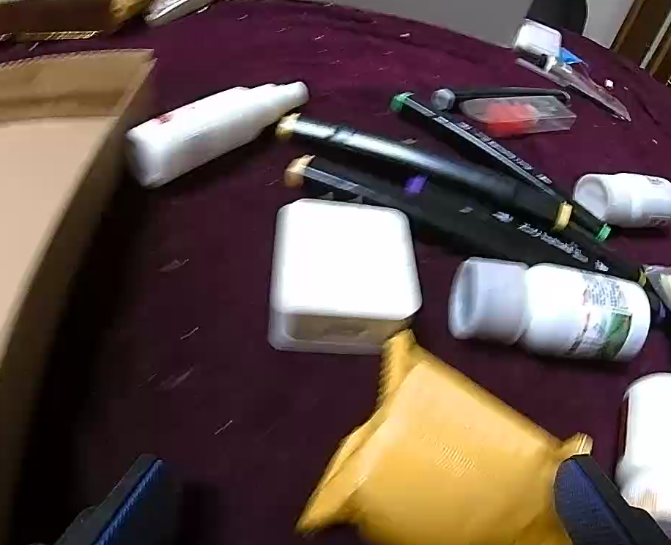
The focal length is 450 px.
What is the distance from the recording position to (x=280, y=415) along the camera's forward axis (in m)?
0.131

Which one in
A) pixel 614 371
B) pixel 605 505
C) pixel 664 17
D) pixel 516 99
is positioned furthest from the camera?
pixel 664 17

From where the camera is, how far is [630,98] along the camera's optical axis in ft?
1.304

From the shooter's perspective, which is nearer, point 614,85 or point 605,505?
point 605,505

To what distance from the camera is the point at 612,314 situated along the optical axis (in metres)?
0.140

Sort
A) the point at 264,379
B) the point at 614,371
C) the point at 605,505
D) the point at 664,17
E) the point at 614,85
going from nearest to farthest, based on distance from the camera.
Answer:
the point at 605,505, the point at 264,379, the point at 614,371, the point at 614,85, the point at 664,17

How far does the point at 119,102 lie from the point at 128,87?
0.46 inches

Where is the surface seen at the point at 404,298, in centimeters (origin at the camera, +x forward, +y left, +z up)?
(13.9, -2.2, -0.8)

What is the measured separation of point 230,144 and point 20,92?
13.9 cm

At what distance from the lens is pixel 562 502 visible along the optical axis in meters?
0.091

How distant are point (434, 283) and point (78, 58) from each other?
208mm

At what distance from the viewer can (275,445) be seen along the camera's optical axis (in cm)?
12.4

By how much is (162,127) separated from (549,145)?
23.8 centimetres

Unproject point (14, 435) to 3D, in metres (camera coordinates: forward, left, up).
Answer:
(0.100, 0.095, -0.043)

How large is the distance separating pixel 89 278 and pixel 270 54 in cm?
20.9

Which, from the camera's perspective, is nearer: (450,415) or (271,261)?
(450,415)

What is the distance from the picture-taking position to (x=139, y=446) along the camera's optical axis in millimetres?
116

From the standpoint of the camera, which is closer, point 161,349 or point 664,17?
point 161,349

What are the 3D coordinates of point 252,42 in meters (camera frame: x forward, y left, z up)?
(0.296, 0.062, 0.170)

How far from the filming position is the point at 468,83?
1.011ft

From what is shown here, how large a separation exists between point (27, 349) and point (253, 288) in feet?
0.265

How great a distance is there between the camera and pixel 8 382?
9.7 centimetres

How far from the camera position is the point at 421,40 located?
0.346 metres
